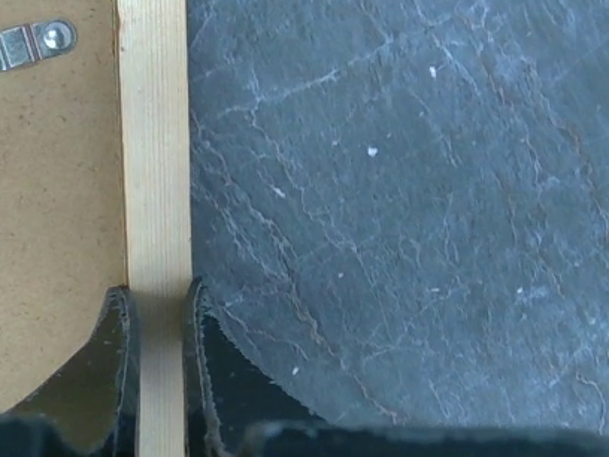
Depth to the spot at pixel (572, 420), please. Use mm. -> 219
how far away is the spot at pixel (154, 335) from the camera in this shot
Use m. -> 0.107
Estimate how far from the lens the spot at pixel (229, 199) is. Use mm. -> 164
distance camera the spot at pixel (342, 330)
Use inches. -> 7.2
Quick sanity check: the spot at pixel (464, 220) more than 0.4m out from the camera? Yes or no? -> no
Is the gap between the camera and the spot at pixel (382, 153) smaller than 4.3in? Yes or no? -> no
